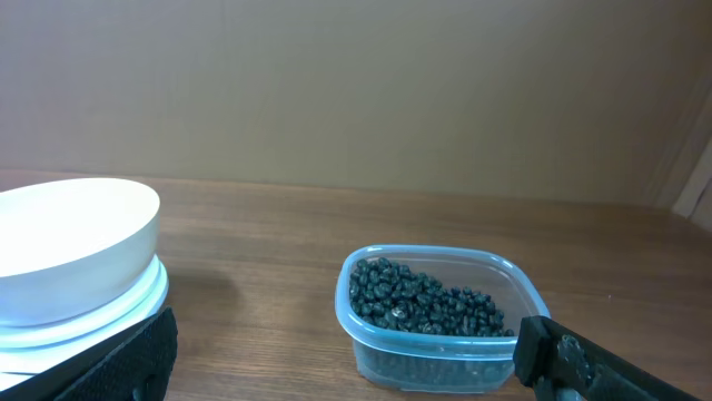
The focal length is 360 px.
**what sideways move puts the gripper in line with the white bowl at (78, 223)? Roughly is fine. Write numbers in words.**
Two hundred eighty-four millimetres left

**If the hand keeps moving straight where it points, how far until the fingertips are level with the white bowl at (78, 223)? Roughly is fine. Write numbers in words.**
Two hundred fifty millimetres

